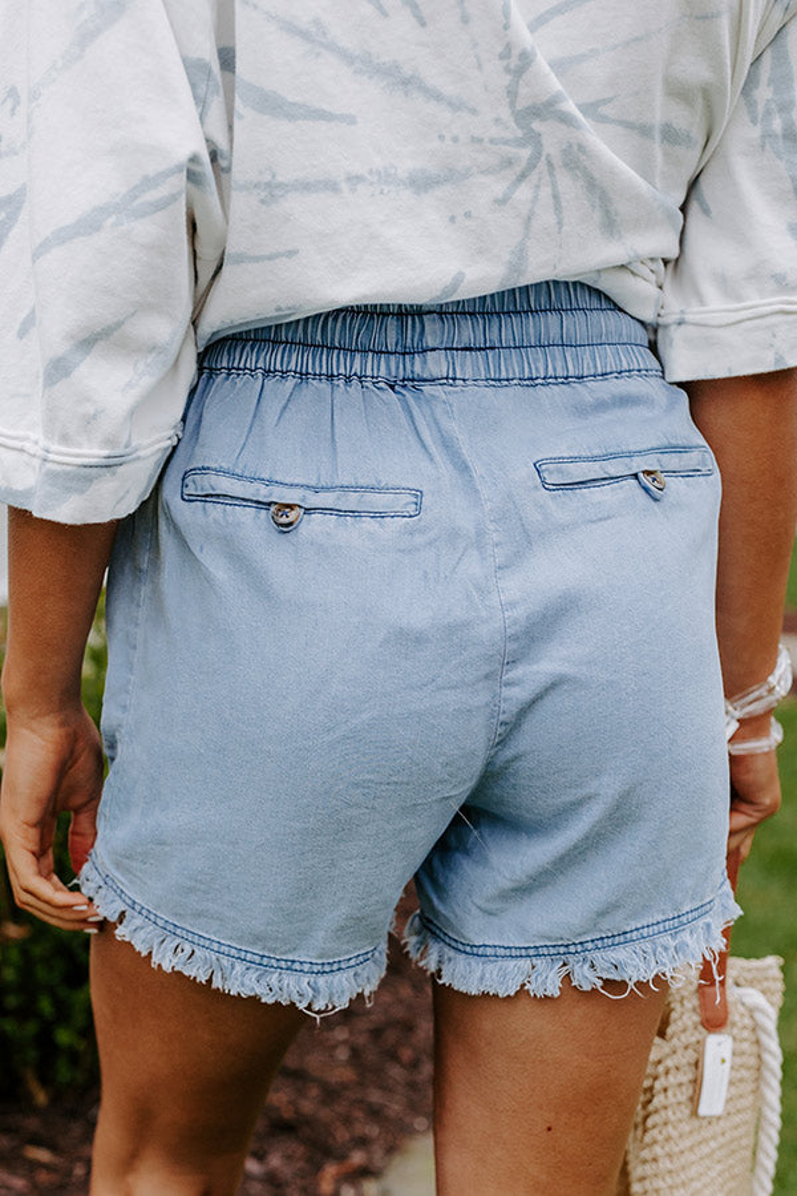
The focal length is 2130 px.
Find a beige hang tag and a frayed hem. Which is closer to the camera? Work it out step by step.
Beige hang tag: at (713, 1075), depth ≈ 150.6 cm
Frayed hem: at (571, 956), depth ≈ 125.7 cm
Compare the depths: 125.7 < 150.6
Answer: frayed hem
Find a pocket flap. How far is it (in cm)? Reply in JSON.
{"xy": [296, 493], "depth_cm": 118.6}
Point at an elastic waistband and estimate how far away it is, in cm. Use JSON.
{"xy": [452, 342], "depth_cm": 122.9}
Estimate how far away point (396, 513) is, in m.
1.181
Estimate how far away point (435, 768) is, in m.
1.200
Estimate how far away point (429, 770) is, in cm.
119.9
